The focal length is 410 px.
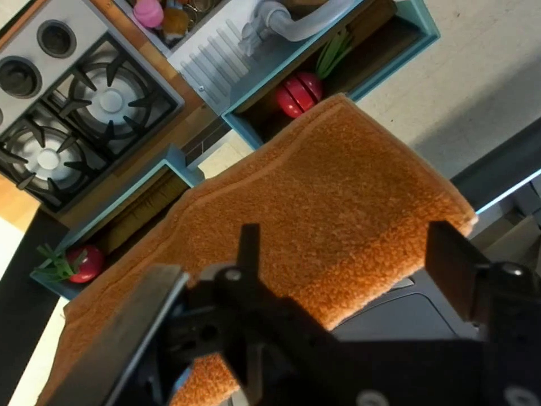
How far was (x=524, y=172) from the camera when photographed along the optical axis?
197 mm

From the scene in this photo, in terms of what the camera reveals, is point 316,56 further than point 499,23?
No

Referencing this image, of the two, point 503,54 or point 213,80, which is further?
point 503,54

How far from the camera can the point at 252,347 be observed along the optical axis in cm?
9.9

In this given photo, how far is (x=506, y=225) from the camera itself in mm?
1529

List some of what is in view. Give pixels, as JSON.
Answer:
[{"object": "towel", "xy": [305, 208]}]

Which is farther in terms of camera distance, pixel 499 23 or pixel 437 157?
pixel 437 157

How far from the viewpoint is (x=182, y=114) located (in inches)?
25.71

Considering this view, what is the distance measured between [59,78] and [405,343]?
626 millimetres

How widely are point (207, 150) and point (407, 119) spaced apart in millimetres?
949

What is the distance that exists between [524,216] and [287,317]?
1.70 meters

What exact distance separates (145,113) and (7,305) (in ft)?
1.04

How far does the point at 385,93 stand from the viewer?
1295 millimetres

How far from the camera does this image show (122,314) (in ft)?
0.33

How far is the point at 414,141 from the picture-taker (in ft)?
4.55

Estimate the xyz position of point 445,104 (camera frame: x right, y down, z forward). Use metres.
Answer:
(0.573, -0.322, 1.339)

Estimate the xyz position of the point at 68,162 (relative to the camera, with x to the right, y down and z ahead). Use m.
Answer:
(-0.306, -0.062, 0.635)

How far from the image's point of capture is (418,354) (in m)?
0.09
